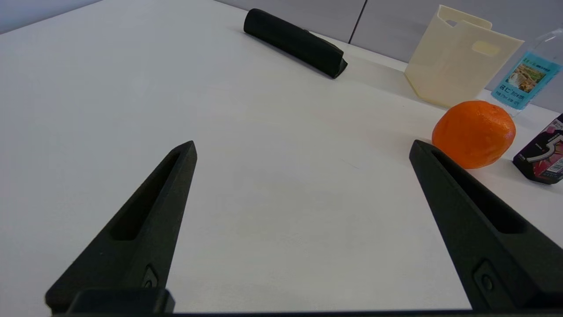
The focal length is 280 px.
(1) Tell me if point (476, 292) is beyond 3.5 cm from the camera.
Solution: yes
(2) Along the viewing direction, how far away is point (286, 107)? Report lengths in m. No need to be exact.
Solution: The camera is 0.33 m from point (286, 107).
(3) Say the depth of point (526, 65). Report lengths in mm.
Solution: 463 mm from the camera.
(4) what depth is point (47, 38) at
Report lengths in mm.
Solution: It's about 306 mm away.
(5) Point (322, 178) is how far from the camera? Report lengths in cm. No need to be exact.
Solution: Its depth is about 26 cm.
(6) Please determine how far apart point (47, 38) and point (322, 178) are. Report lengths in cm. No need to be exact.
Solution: 33 cm or so.
